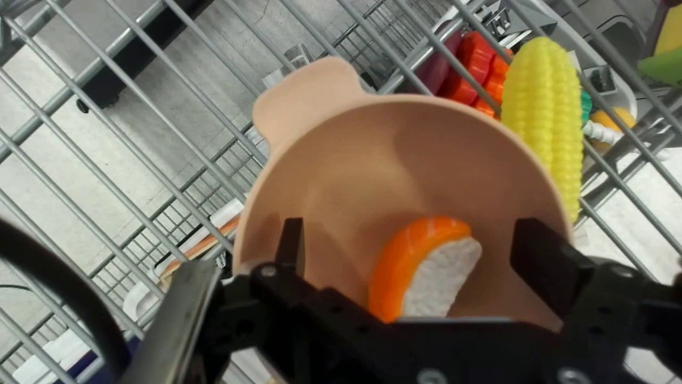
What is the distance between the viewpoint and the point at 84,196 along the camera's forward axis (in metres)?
0.870

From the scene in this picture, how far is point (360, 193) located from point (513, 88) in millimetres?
79

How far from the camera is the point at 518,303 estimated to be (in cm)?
16.6

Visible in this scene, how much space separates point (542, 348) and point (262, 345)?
74mm

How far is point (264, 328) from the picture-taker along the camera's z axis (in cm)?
11.6

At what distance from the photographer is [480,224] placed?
0.174 metres

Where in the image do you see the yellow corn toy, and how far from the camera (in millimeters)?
[543, 106], 161 millimeters

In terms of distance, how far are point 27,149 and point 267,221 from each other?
0.975 meters

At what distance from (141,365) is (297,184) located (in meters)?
0.090

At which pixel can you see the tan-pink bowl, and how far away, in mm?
[309, 98], 140 mm

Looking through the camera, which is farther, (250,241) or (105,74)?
(105,74)

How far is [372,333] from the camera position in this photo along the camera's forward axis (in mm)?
83

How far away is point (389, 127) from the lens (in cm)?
15.5

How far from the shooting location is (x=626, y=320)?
90mm

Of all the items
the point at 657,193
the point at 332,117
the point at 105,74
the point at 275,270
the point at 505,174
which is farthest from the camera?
the point at 657,193

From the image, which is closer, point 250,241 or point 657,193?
point 250,241

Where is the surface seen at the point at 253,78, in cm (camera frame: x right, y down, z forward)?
(-19.4, -25.5, 87.5)

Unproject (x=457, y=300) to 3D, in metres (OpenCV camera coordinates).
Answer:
(0.054, 0.050, 0.181)

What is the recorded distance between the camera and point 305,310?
0.090 metres
